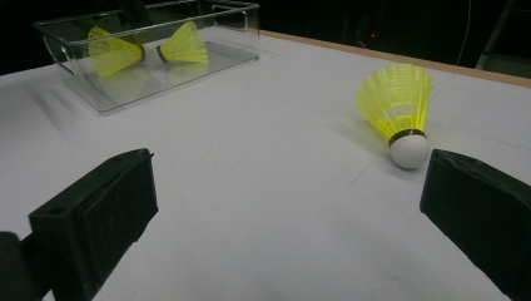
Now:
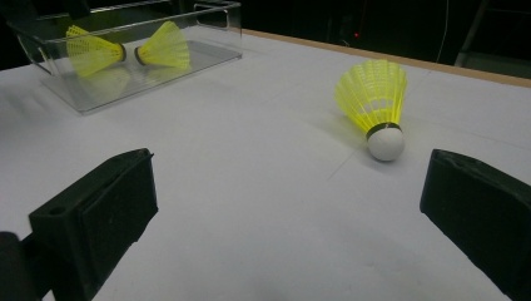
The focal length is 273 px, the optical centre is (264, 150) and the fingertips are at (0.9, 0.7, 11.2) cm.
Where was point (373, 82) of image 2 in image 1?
[397, 86]
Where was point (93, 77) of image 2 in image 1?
[113, 77]
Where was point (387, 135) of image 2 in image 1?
[411, 142]
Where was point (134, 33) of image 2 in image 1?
[154, 34]
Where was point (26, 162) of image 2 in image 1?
[49, 160]
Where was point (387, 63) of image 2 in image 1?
[412, 67]
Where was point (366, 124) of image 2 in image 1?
[388, 130]
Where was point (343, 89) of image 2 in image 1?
[365, 93]
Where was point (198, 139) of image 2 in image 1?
[215, 141]
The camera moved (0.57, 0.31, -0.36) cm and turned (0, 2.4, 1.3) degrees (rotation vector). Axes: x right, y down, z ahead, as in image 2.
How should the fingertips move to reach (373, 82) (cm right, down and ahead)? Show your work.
In image 1: (397, 86)
Lens distortion: small
Without the rotation = (397, 86) rotated by (0, -2.4, -1.3) degrees = (382, 84)
Parallax in x = 382 − 373 = 9 px, too small to triangulate
Estimated depth ≈ 22.7 cm
Right of the camera = (x − centre x) × depth ÷ focal length = (373 − 264) × 22.7 ÷ 273 = 9.1 cm
Down from the camera = (y − centre y) × depth ÷ focal length = (82 − 150) × 22.7 ÷ 273 = -5.7 cm
From the fingertips = (right, down, depth) − fingertips = (9.1, -5.7, 22.7) − (0.9, 0.7, 11.2) = (8.2, -6.4, 11.5) cm
If I closed now, would that point be between the fingertips? no
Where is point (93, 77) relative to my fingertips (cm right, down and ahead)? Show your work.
In image 1: (113, 77)
Lens distortion: small
Without the rotation = (113, 77) rotated by (0, -2.4, -1.3) degrees = (96, 79)
Parallax in x = 96 − 93 = 3 px, too small to triangulate
Estimated depth ≈ 28.4 cm
Right of the camera ≈ -18.0 cm
Down from the camera ≈ -7.7 cm
From the fingertips = (right, down, depth) − fingertips = (-18.0, -7.7, 28.4) − (0.9, 0.7, 11.2) = (-18.9, -8.4, 17.2) cm
If I closed now, would that point be between the fingertips? no
